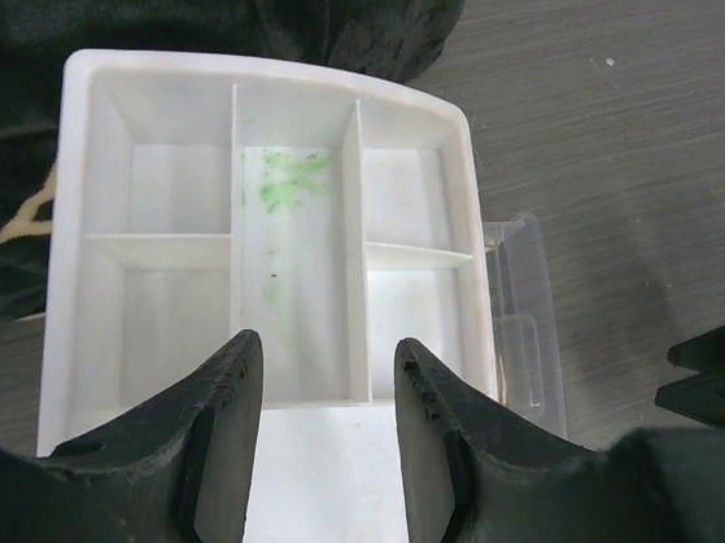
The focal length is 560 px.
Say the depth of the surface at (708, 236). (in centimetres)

54 cm

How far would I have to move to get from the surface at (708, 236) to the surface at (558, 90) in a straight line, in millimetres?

196 mm

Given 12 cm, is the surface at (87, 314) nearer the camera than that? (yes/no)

no

